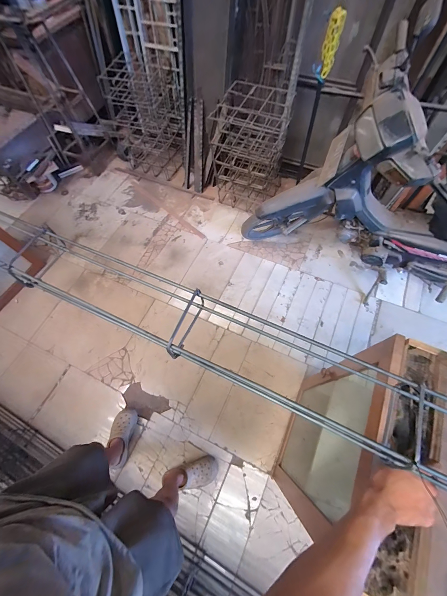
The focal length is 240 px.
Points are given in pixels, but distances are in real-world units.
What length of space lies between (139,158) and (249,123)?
116.2 cm

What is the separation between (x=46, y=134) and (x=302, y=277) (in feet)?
8.01

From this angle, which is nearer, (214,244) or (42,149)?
(214,244)

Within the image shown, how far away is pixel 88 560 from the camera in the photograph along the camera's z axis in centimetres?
38.4

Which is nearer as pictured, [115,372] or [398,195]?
[115,372]

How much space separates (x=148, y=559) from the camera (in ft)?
1.62

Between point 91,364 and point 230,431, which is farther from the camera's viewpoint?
point 91,364

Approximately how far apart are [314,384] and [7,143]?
2888mm

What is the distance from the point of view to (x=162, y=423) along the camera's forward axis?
4.418 feet

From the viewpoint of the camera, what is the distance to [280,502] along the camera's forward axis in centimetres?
114.5

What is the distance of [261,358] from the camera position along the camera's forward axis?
1.46m

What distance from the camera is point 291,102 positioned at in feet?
5.70

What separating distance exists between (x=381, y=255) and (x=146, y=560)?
1643 millimetres

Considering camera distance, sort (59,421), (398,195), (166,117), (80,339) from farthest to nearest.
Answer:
1. (166,117)
2. (398,195)
3. (80,339)
4. (59,421)

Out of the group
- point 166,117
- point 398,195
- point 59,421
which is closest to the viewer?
point 59,421

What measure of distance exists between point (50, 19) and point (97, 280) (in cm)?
179.1

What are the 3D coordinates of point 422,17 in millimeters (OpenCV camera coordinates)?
(604, -850, 775)

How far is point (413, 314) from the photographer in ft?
5.20

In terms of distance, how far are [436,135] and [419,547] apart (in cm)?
209.6

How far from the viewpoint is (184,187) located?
88.03 inches

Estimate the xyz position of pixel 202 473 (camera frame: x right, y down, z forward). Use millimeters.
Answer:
(-102, 858, 1166)

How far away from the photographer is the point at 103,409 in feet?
4.55

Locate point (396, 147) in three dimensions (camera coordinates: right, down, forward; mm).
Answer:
(598, -520, 867)
